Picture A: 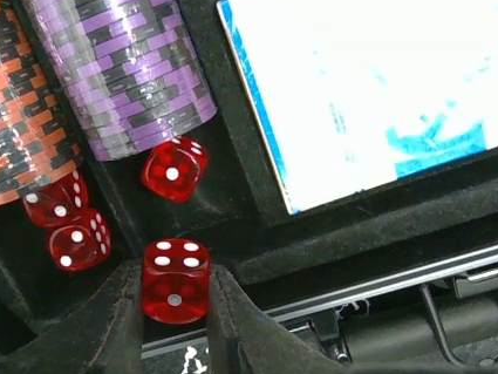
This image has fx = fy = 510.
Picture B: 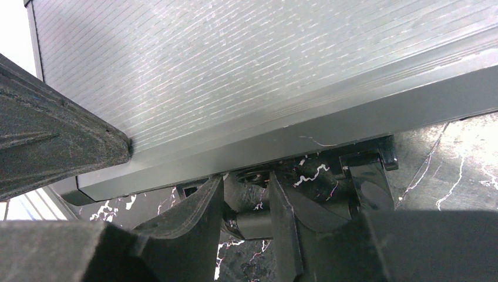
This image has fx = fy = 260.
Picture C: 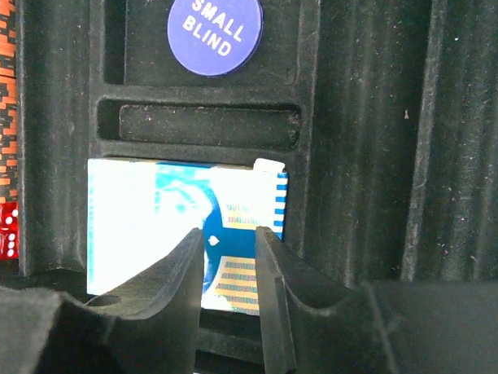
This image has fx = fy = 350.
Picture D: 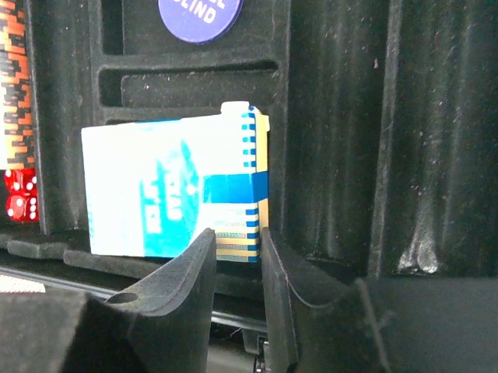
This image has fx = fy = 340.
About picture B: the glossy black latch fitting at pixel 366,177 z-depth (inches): 6
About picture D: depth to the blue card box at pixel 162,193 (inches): 6
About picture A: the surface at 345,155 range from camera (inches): 6
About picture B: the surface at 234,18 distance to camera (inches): 4
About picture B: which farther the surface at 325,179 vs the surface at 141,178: surface at 325,179
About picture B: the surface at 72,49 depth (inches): 7
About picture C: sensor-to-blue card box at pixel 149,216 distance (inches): 6
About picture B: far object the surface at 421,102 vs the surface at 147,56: surface at 147,56
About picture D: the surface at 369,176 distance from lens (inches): 6
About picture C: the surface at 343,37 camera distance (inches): 6
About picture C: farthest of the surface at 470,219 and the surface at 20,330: surface at 470,219
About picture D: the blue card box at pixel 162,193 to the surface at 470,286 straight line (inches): 5
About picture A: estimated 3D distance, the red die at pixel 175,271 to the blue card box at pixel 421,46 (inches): 3
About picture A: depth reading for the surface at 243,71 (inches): 6
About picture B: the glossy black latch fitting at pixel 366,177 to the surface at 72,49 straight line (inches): 8
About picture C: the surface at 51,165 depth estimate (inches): 8
